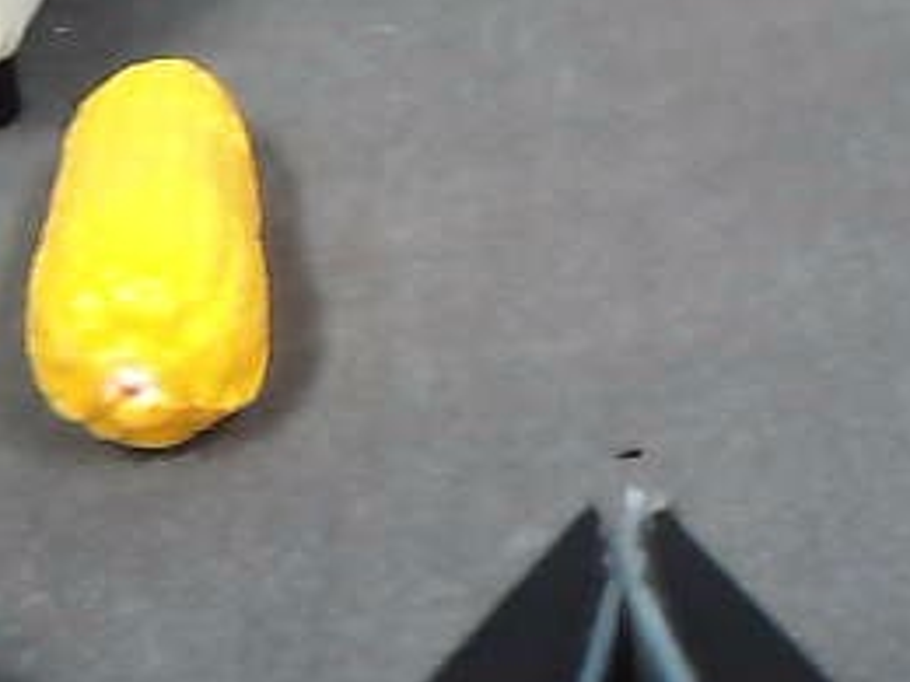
* **object width the yellow vegetable (centimeters):** 4.3
* **the yellow vegetable distance from lens (centimeters):** 29.8
